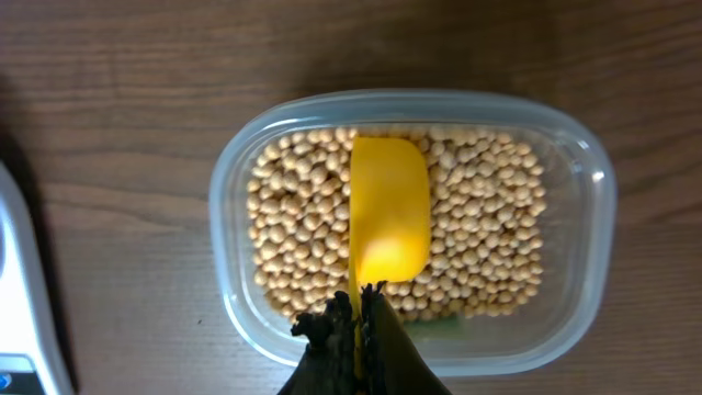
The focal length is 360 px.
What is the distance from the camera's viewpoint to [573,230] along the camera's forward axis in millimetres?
147

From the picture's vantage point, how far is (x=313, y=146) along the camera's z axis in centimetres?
15.3

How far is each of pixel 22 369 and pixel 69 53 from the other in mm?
210

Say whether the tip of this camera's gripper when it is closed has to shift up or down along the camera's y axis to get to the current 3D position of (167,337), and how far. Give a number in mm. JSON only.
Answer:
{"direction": "down", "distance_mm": 65}

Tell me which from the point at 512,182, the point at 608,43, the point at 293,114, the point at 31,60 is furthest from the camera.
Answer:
the point at 31,60

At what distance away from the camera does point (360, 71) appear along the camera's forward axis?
0.20m

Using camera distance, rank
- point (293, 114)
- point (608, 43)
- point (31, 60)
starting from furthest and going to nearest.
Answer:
point (31, 60), point (608, 43), point (293, 114)

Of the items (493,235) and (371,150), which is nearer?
(371,150)

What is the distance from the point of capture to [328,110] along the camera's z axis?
0.456 feet

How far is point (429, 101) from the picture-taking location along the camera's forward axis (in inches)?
5.43

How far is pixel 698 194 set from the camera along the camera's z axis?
20.3 centimetres

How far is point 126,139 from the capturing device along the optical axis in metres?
0.22

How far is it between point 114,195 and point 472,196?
0.706 feet

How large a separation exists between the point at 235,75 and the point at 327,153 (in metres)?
0.09

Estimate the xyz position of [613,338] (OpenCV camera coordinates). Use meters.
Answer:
(0.172, 0.092, 0.227)

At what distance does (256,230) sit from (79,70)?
15.5 cm

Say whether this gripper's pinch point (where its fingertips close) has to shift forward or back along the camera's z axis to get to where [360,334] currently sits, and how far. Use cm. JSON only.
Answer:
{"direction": "back", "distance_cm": 1.9}

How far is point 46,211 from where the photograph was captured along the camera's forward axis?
23.1 centimetres

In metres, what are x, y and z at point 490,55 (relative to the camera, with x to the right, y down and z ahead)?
(0.078, -0.076, 0.192)

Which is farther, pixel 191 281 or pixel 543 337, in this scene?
pixel 191 281

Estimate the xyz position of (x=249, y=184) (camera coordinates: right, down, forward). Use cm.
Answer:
(-4.3, -0.5, 15.6)

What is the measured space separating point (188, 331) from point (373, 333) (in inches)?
8.69

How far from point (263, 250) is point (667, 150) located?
8.92 inches

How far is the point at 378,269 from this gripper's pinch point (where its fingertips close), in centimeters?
5.5

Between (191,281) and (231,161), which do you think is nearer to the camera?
(231,161)

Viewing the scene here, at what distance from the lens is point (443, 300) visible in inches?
6.98

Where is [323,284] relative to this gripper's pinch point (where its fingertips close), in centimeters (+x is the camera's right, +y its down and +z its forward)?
(-1.1, 0.7, 7.1)
